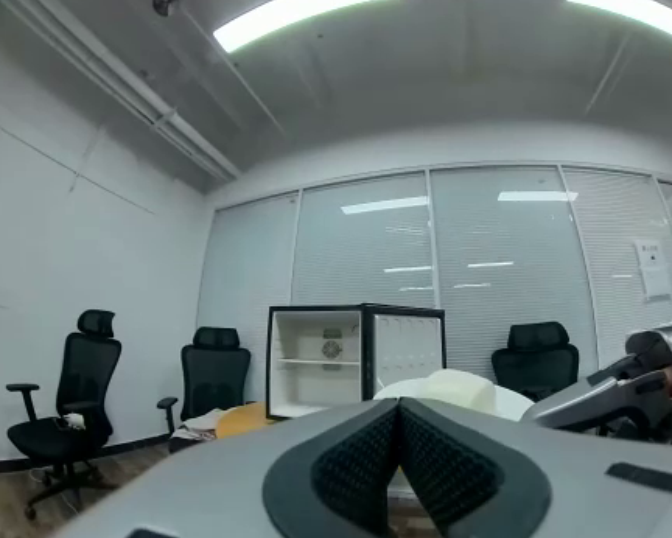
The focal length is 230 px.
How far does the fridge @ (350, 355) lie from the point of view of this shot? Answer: 0.99 metres, roughly.
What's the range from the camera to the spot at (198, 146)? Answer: Roughly 2.02 metres.
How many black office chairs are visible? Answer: There are three black office chairs.
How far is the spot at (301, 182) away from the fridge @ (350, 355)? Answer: I get 1.62 metres.
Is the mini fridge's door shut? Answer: No, it's open.
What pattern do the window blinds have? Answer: Thin horizontal lines.
